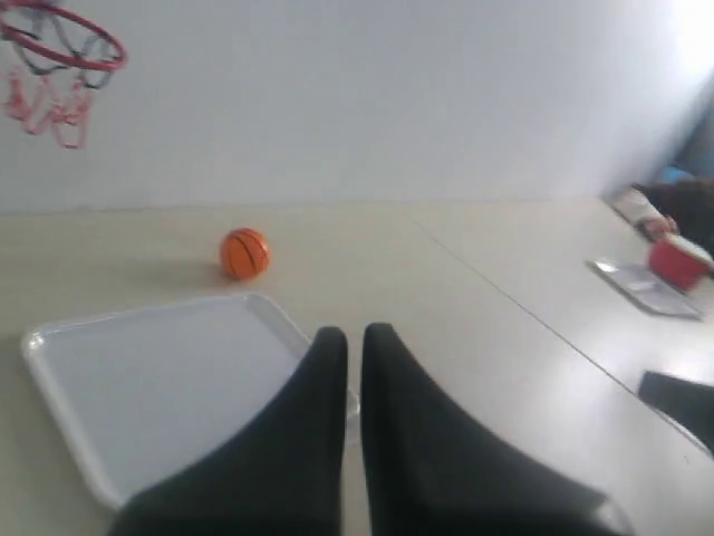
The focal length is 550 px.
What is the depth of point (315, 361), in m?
0.097
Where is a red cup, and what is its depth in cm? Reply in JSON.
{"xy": [678, 262], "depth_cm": 135.4}
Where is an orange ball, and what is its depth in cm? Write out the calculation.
Pixel: (244, 254)
Endpoints: (244, 228), (244, 280)
Size in pixels = 280 - 228 = 52 px
Real size ≈ 6.3 cm
Depth = focal length · real size / size in pixels = 550 · 6.3 / 52 = 66.6 cm
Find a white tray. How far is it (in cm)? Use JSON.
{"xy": [135, 369], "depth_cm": 48.4}
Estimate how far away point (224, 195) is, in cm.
79.0
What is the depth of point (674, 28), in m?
1.482
